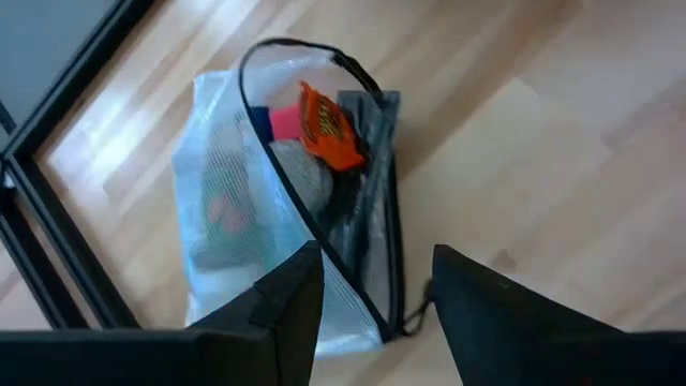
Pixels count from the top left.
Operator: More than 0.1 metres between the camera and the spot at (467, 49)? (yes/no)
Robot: Yes
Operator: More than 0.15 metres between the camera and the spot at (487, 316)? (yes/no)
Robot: No
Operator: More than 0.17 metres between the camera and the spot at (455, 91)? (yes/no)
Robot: Yes
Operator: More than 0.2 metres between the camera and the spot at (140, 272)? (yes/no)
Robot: Yes
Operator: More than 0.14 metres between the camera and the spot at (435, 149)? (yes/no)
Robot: Yes
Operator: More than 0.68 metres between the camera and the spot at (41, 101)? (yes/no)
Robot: No
